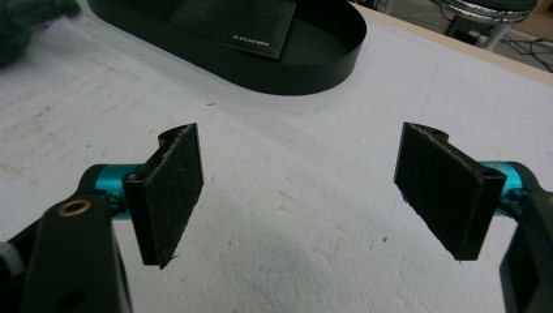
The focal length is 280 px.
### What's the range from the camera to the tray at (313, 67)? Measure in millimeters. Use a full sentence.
The distance between the lens and the tray at (313, 67) is 210 mm.

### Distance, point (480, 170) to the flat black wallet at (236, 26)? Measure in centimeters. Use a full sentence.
The real-world distance between point (480, 170) and the flat black wallet at (236, 26) is approximately 23.6 cm.

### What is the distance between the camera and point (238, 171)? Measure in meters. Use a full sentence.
The camera sees point (238, 171) at a depth of 0.178 m.

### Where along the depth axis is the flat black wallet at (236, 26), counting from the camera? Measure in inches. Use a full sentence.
Relative to the camera, the flat black wallet at (236, 26) sits at a depth of 10.1 in.

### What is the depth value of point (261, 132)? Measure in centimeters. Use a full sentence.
Point (261, 132) has a depth from the camera of 20.1 cm.

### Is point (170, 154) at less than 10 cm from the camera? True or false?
True

